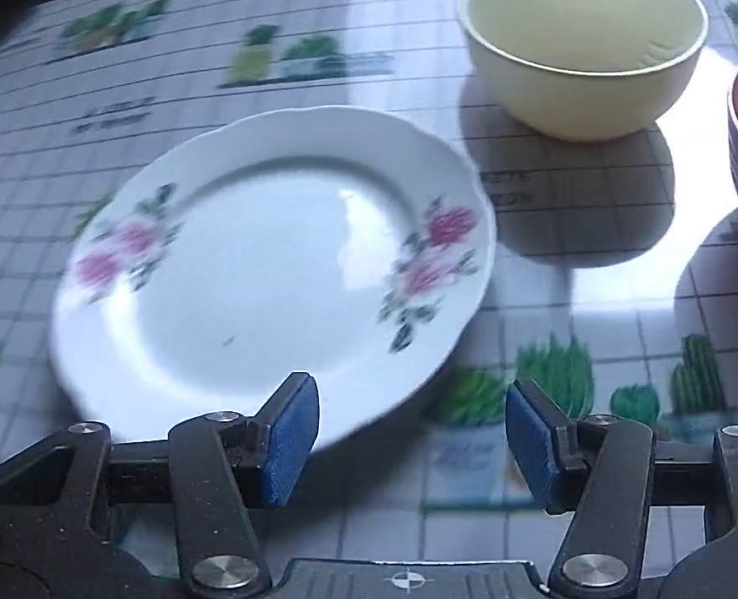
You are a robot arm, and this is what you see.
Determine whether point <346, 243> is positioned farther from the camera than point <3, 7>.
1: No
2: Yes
1
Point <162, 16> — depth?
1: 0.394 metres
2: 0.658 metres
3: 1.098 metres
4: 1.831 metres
1
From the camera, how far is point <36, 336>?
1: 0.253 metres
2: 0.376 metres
1
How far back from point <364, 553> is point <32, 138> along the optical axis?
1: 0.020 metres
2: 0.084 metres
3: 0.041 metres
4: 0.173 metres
4
